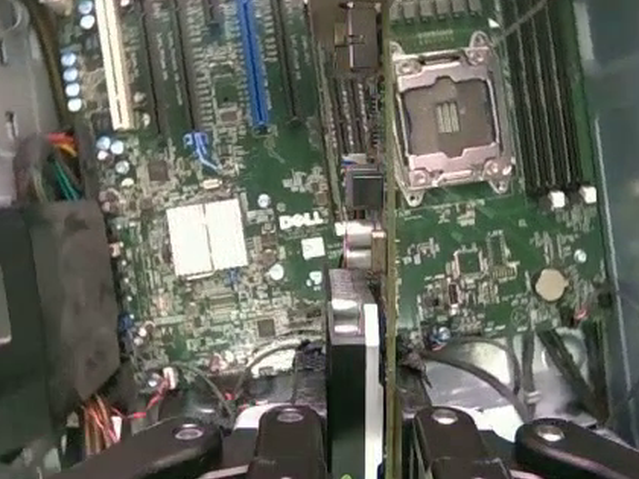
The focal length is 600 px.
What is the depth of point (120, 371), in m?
0.347
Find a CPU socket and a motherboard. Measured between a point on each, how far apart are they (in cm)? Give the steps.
CPU socket: at (452, 116), depth: about 37.6 cm
Motherboard: at (225, 126), depth: about 36.9 cm
Difference in the image plane: about 14.1 cm
Depth difference = 37.6 - 36.9 = 0.7 cm
Straight-line distance = sqrt(difference in the image plane^2 + depth difference^2) = sqrt(14.1^2 + 0.7^2) = 14.1 cm
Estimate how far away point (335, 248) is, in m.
0.374
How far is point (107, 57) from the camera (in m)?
0.351
